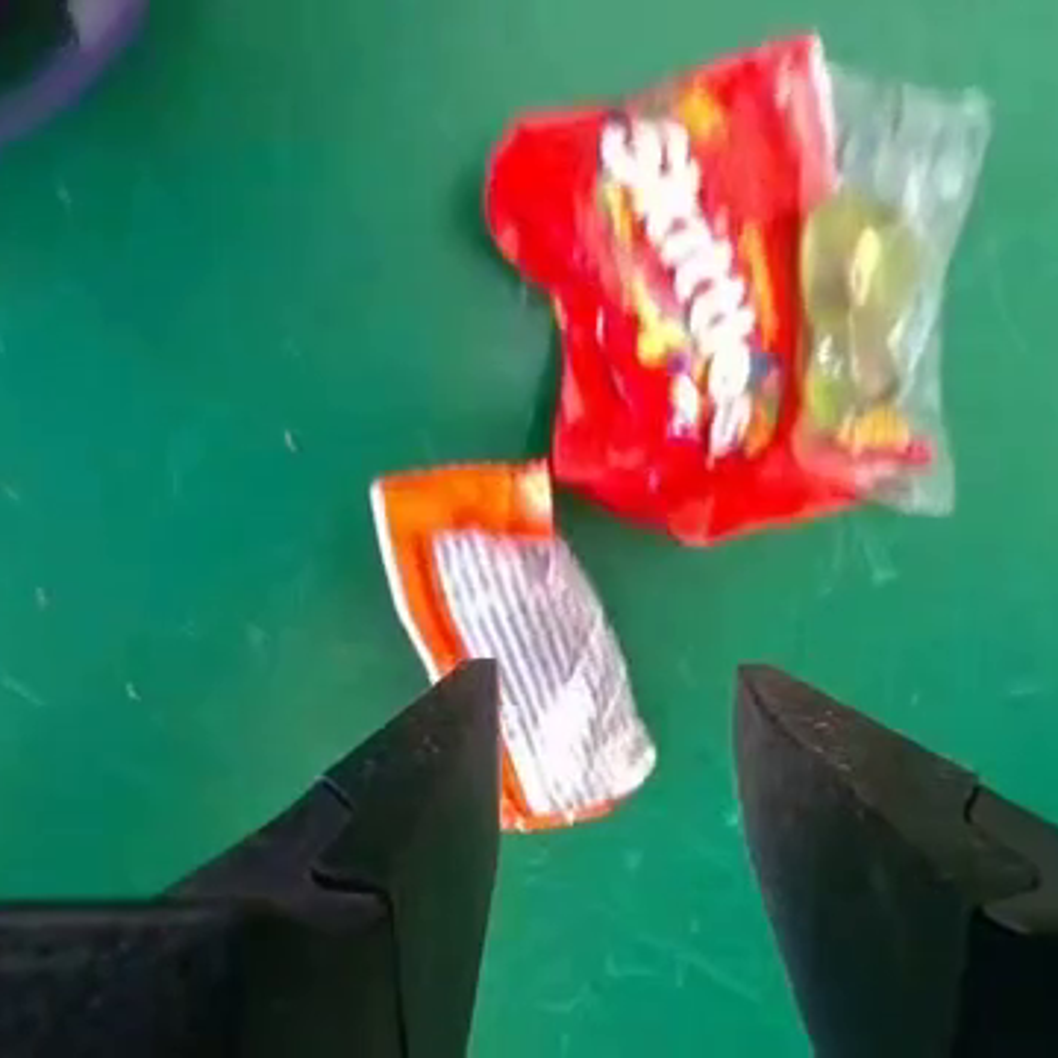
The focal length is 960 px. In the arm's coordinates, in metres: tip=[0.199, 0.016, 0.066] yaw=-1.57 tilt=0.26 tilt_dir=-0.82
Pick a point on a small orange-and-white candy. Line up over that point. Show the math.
Small orange-and-white candy: at (512, 636)
Spot straight below the gripper: (536, 597)
Error right in the image: about -0.004 m
Error up in the image: about -0.007 m
Image right, in the arm's axes = (cos(yaw), sin(yaw)) = (cos(-1.57), sin(-1.57)) = (0.001, -1.000)
Image up, in the arm's axes = (-sin(yaw), cos(yaw)) = (1.000, 0.001)
Move = error right * image right + error up * image up = -0.004 * (0.001, -1.000) + (-0.007) * (1.000, 0.001) = (-0.007, 0.004) m
Target = tip + move = (0.199, 0.016) + (-0.007, 0.004) = (0.192, 0.020) m
Length of the move = sqrt((-0.007)^2 + 0.004^2) = 0.008 m
Lined up before moving (within 0.02 m)? 0.008 < 0.02, so yes
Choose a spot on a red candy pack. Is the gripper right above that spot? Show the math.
Red candy pack: at (718, 280)
Spot straight below the gripper: (536, 597)
Error right in the image: about 0.032 m
Error up in the image: about 0.052 m
Image right, in the arm's axes = (cos(yaw), sin(yaw)) = (cos(-1.57), sin(-1.57)) = (0.001, -1.000)
Image up, in the arm's axes = (-sin(yaw), cos(yaw)) = (1.000, 0.001)
Move = error right * image right + error up * image up = 0.032 * (0.001, -1.000) + 0.052 * (1.000, 0.001) = (0.052, -0.032) m
Target = tip + move = (0.199, 0.016) + (0.052, -0.032) = (0.251, -0.016) m
Length of the move = sqrt(0.052^2 + (-0.032)^2) = 0.061 m
Lined up (within 0.02 m)? 0.061 >= 0.02, so no
